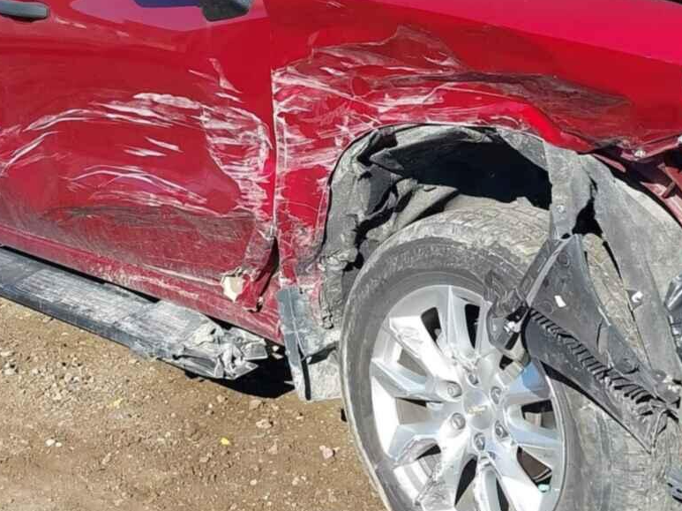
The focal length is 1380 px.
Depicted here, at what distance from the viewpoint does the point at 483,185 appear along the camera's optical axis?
3651mm

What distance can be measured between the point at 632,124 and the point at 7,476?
230cm

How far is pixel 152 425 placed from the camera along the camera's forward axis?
4.51 m

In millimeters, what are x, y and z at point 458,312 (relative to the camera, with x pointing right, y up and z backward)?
(285, -136, -3367)

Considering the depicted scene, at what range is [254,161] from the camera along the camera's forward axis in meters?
3.70

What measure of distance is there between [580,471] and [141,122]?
5.27ft

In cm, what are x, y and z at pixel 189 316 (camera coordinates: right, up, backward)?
(-45, -18, -415)

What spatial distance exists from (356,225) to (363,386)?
0.41 meters

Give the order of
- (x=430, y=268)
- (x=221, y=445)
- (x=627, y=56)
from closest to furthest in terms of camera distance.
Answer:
(x=627, y=56) < (x=430, y=268) < (x=221, y=445)

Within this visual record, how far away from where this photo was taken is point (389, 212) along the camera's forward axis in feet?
12.0

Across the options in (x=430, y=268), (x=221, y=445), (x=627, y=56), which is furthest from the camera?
(x=221, y=445)

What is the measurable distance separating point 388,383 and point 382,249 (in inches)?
13.4

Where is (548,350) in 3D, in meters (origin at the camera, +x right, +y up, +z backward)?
(0.46, -0.21, -3.09)

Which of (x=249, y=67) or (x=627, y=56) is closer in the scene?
(x=627, y=56)

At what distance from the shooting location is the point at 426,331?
137 inches

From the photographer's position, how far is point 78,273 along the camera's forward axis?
4603 mm

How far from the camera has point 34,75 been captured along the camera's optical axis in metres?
4.21

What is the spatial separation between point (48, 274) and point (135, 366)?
56cm

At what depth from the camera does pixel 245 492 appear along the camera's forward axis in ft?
13.3

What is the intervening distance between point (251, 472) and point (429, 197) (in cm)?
106

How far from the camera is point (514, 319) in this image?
316 cm

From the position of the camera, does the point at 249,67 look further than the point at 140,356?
No
